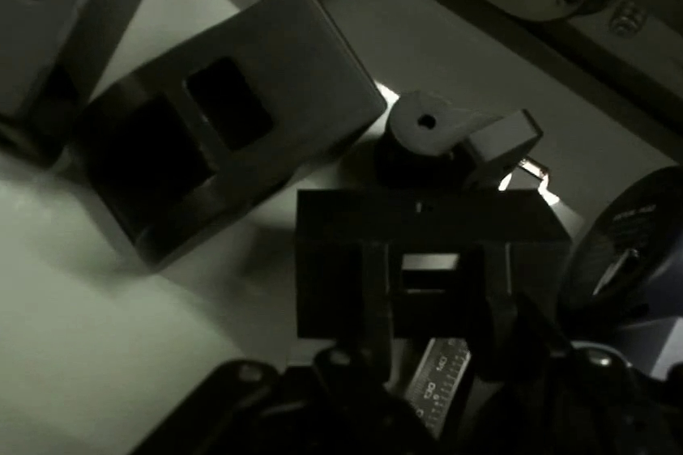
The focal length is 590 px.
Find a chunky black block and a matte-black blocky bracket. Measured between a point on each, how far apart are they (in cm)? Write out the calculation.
Chunky black block: pixel (299, 74), depth ~ 16.4 cm
Matte-black blocky bracket: pixel (432, 217), depth ~ 16.0 cm
Difference across the image ~ 5.3 cm
Depth difference = 16.4 - 16.0 = 0.4 cm
Distance = sqrt(difference across the image**2 + depth difference**2) = sqrt(5.3**2 + 0.4**2) = 5.3 cm
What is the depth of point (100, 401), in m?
0.187
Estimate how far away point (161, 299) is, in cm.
19.4
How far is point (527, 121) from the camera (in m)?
0.183
